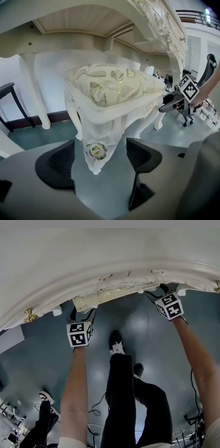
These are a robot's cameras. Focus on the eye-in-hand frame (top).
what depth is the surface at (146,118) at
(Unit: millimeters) 338 millimeters
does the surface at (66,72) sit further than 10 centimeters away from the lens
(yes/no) yes
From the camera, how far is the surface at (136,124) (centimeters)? 63.0 centimeters
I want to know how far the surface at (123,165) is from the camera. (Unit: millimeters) 334 millimeters
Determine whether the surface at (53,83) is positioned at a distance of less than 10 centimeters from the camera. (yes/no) no
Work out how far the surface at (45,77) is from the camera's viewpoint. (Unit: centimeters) 25.7 centimeters
